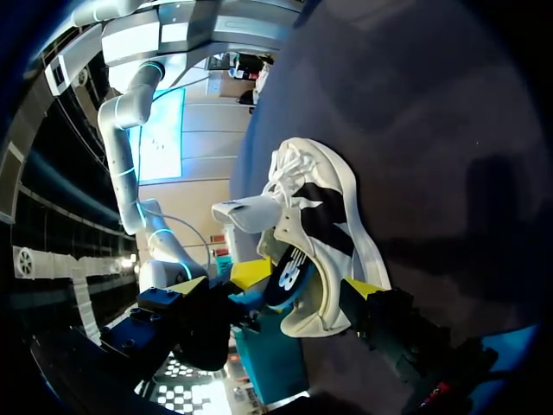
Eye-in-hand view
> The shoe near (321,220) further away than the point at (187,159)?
No.
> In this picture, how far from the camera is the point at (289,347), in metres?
0.367 metres.
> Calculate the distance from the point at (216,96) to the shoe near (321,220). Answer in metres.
3.305 metres
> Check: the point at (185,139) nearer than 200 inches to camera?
Yes.
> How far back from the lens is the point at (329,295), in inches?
Roughly 6.1 inches from the viewpoint.
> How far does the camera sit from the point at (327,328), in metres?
0.149 metres.
